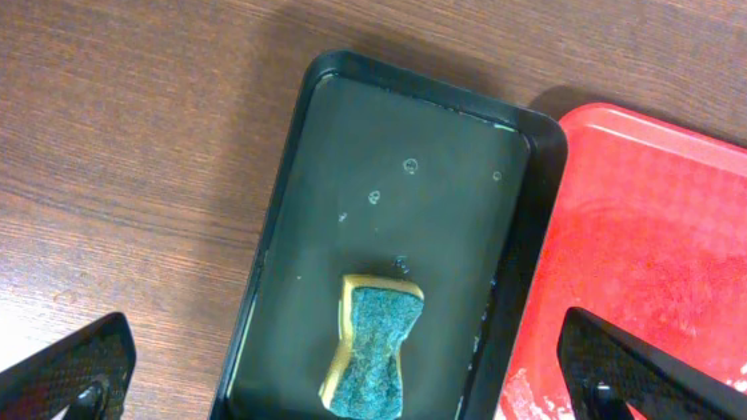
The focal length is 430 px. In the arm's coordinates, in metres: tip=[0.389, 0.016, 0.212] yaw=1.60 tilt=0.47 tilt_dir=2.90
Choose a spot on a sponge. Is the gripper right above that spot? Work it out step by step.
Sponge: at (382, 300)
Spot straight below the gripper: (307, 227)
Gap right in the image ≈ 0.050 m
Gap up in the image ≈ -0.046 m
Image right, in the arm's axes = (cos(yaw), sin(yaw)) = (cos(1.60), sin(1.60)) = (-0.029, 1.000)
Image up, in the arm's axes = (-sin(yaw), cos(yaw)) = (-1.000, -0.029)
Move = gap right × image right + gap up × image up = 0.050 × (-0.029, 1.000) + (-0.046) × (-1.000, -0.029) = (0.045, 0.051) m
Goal = tip + move = (0.389, 0.016) + (0.045, 0.051) = (0.434, 0.067) m
Length of the move = √(0.045² + 0.051²) = 0.068 m
Lined up (within 0.02 m)? 0.068 ≥ 0.02, so no
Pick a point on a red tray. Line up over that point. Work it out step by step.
Red tray: at (658, 258)
Spot straight below the gripper: (307, 227)
Gap right in the image ≈ 0.288 m
Gap up in the image ≈ -0.028 m
Image right, in the arm's axes = (cos(yaw), sin(yaw)) = (cos(1.60), sin(1.60)) = (-0.029, 1.000)
Image up, in the arm's axes = (-sin(yaw), cos(yaw)) = (-1.000, -0.029)
Move = gap right × image right + gap up × image up = 0.288 × (-0.029, 1.000) + (-0.028) × (-1.000, -0.029) = (0.020, 0.289) m
Goal = tip + move = (0.389, 0.016) + (0.020, 0.289) = (0.409, 0.305) m
Length of the move = √(0.020² + 0.289²) = 0.290 m
Lined up to begin with (within 0.02 m)? 0.290 ≥ 0.02, so no
